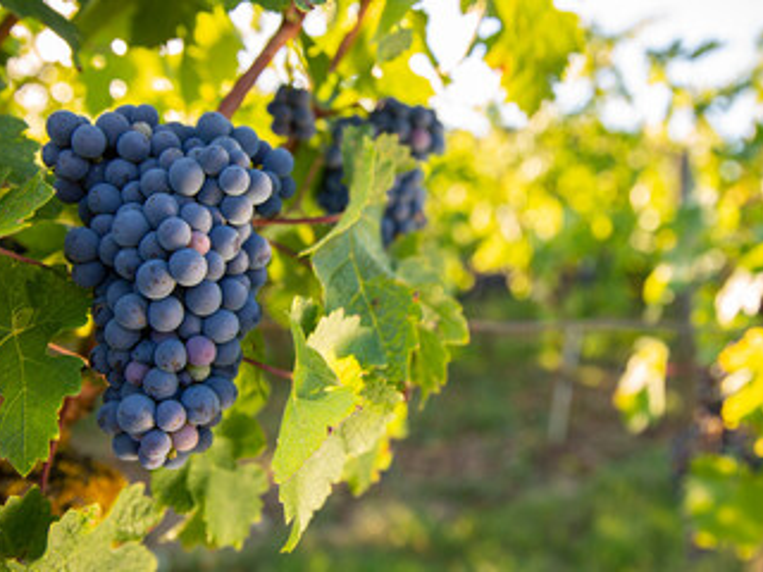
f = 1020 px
**Okay, and how long is the blue-black grape seen at (168, 263) (centimetres)? Reply in plain English.**
In real life, the blue-black grape seen at (168, 263) is about 16.2 centimetres long.

**How far into the scene is the vertical vineyard stake seen at (563, 387), counting from the camera (centimetres)? Reply in plain English.**
The camera sees the vertical vineyard stake seen at (563, 387) at a depth of 367.8 centimetres.

**How wide is the vine stem seen at (263, 60) from the gripper's point of view (centimetres)? Reply in plain English.**
The width of the vine stem seen at (263, 60) is 0.7 centimetres.

